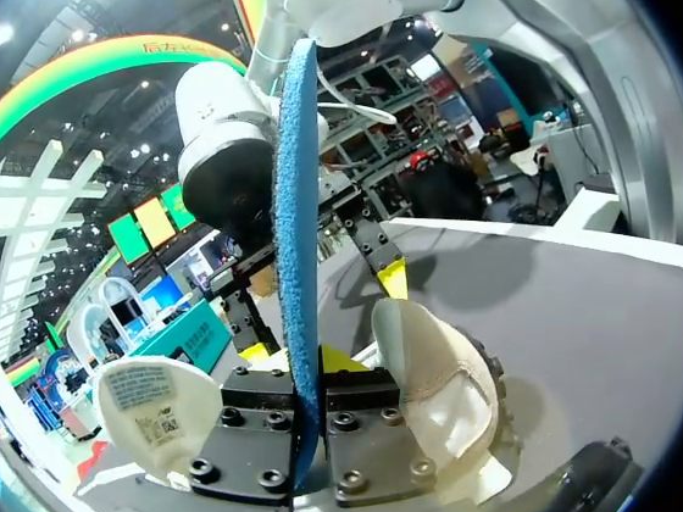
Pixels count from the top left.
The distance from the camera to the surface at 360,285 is 1.7 ft.
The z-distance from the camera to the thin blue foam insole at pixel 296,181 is 0.2 ft.
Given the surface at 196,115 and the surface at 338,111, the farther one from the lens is the surface at 338,111.
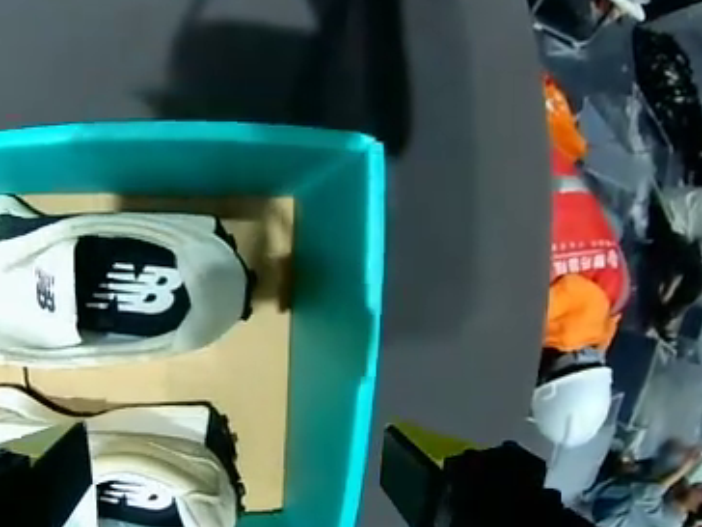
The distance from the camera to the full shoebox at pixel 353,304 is 0.6 ft.
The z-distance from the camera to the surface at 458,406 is 1.2 ft.
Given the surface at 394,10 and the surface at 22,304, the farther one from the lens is the surface at 394,10.
